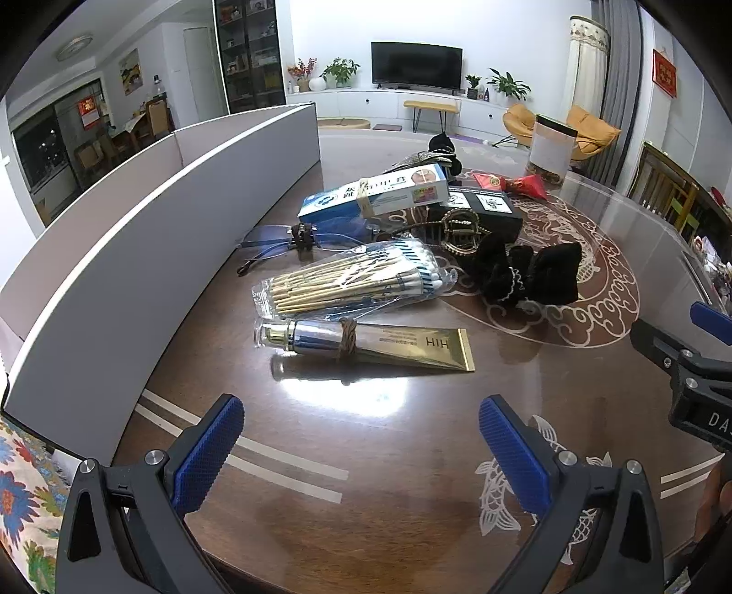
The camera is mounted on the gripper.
For this image, is the camera closer to the spot at [354, 503] or not, when compared with the spot at [220, 132]? Reply YES or NO. Answer: YES
From the camera's point of view, is the spot at [395, 365] more than 8 centimeters away? Reply YES or NO. Answer: YES
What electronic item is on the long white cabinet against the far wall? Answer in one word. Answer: Television
How far apart, point to point, are the grey box at [137, 238] and the spot at [160, 156]? Answer: approximately 40.9 centimeters
So how far away from us is the spot at [554, 318] in this picture? Answer: approximately 20.1 centimeters
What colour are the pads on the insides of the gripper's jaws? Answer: The pads are blue.
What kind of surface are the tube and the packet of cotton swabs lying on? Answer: They are lying on a shiny brown tabletop with pale decorative patterns.
